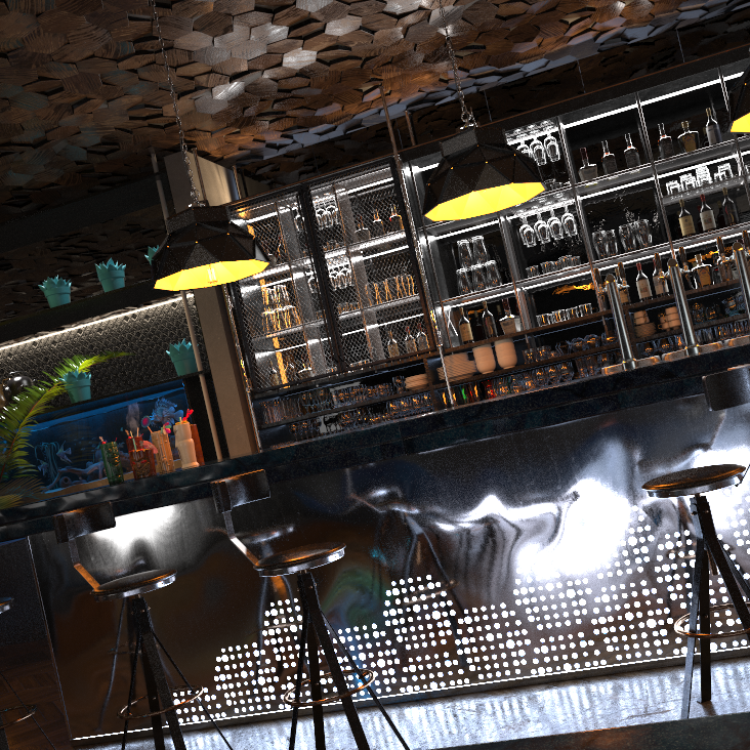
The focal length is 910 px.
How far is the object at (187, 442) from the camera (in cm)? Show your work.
Opposite edges: (188, 409), (195, 467)
Actual size ≈ 27.6 cm
Apparent size = √((195 - 188)² + (467 - 409)²) = 58 px
Depth = focal length × actual size / apparent size = 910 × 27.6 / 58 = 433.0 cm
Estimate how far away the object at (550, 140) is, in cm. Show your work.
Opposite edges: (545, 124), (557, 160)
Actual size ≈ 27.3 cm
Apparent size = √((557 - 545)² + (160 - 124)²) = 38 px
Depth = focal length × actual size / apparent size = 910 × 27.3 / 38 = 653.8 cm
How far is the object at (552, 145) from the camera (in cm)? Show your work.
Opposite edges: (547, 135), (557, 161)
Actual size ≈ 20.5 cm
Apparent size = √((557 - 547)² + (161 - 135)²) = 28 px
Depth = focal length × actual size / apparent size = 910 × 20.5 / 28 = 666.2 cm
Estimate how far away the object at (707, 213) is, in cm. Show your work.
Opposite edges: (701, 194), (710, 230)
Actual size ≈ 26.6 cm
Apparent size = √((710 - 701)² + (230 - 194)²) = 37 px
Depth = focal length × actual size / apparent size = 910 × 26.6 / 37 = 654.2 cm
